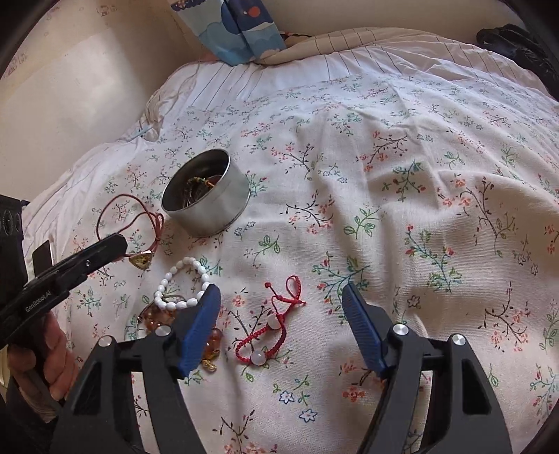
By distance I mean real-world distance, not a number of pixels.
The distance separating point column 423, row 348 and point column 246, row 237 is roughly 172 mm.
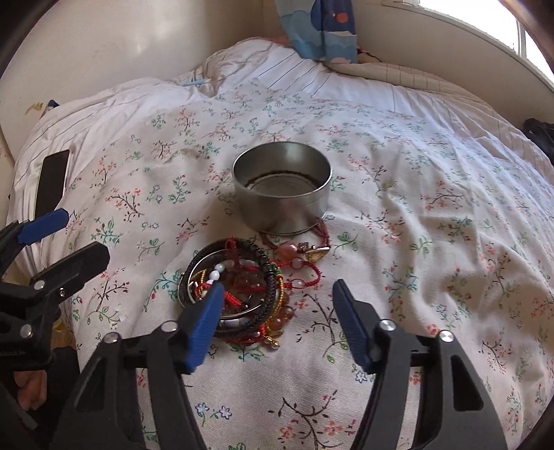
The distance separating point column 352, row 150 and point column 318, row 106 is roughly 244 mm.
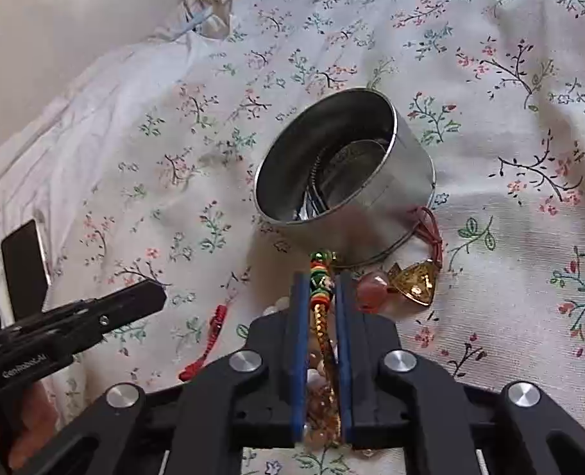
The distance separating point column 580, row 90 and point column 316, row 18 is roughly 354 mm.
